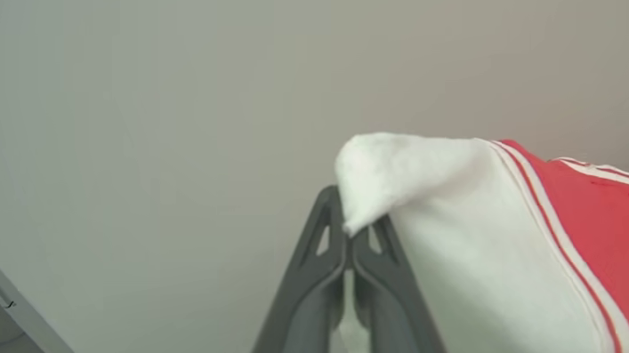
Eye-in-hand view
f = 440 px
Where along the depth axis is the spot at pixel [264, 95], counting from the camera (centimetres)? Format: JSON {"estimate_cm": 35.3}
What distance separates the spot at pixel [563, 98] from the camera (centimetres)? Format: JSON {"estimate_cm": 38.0}
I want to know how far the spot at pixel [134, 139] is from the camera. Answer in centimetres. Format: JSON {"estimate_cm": 36.0}
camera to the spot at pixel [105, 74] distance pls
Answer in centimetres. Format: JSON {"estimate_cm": 33.3}
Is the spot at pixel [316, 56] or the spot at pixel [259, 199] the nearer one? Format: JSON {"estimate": "spot at pixel [316, 56]"}
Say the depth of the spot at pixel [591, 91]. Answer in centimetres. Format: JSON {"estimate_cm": 37.9}
